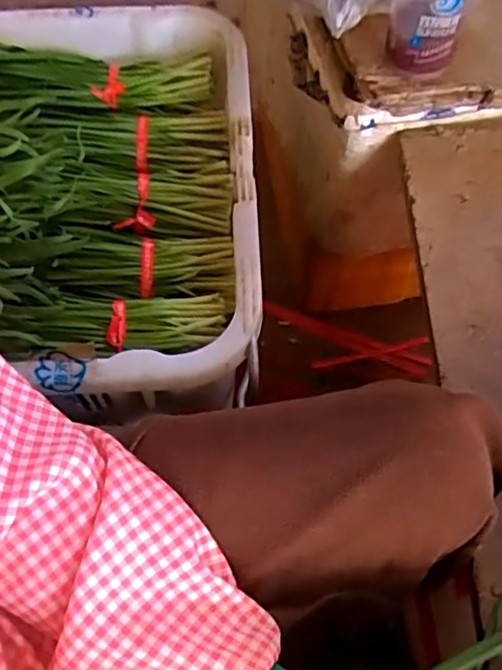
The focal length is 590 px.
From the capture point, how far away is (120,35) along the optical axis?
0.721 metres

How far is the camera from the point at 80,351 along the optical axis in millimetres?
473

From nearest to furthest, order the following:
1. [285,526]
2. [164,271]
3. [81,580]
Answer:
[81,580] < [285,526] < [164,271]

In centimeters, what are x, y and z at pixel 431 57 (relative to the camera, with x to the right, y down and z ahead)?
(15.0, -22.3, 54.3)

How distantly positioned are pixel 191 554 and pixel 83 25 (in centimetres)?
62.7

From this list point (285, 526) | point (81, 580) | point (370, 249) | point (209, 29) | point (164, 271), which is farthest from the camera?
point (370, 249)

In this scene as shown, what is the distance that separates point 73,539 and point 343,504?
155 mm

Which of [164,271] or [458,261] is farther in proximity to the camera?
[164,271]

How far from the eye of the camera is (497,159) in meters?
0.616

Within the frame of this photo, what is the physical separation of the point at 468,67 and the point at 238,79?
23.0 cm

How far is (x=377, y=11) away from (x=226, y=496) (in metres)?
0.503

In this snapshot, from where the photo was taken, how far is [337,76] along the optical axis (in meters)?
0.598

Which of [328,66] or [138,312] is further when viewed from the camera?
[328,66]

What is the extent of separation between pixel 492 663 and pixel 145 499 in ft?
0.824

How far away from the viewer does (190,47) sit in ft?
2.324

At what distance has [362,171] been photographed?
0.657 m

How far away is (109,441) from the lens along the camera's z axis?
34.2 cm

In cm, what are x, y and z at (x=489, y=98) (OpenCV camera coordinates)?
(20.8, -19.9, 56.5)

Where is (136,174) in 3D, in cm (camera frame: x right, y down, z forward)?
(-12.1, -16.0, 64.9)

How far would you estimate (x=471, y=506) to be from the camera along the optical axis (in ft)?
1.125

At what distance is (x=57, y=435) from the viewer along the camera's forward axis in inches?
12.92

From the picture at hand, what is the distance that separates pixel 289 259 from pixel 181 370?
47.9cm

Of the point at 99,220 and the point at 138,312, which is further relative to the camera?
the point at 99,220
